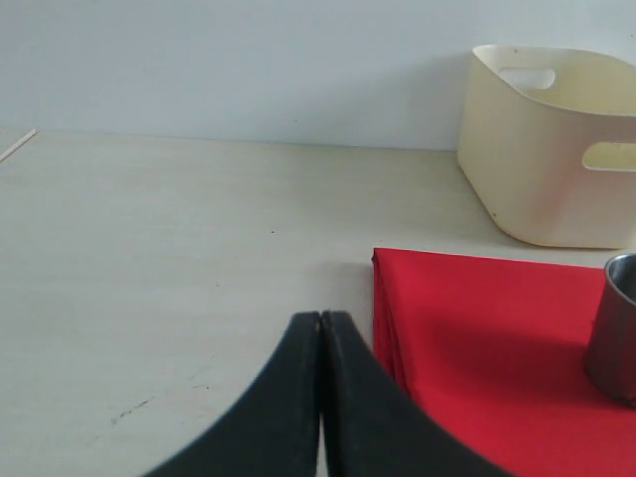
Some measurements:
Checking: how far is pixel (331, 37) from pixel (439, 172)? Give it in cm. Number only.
21.5

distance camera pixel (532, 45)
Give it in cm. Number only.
60.2

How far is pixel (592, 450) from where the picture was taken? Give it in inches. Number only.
11.3

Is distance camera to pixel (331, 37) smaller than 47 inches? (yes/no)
yes

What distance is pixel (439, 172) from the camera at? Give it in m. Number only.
0.630

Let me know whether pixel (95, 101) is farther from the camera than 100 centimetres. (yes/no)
no

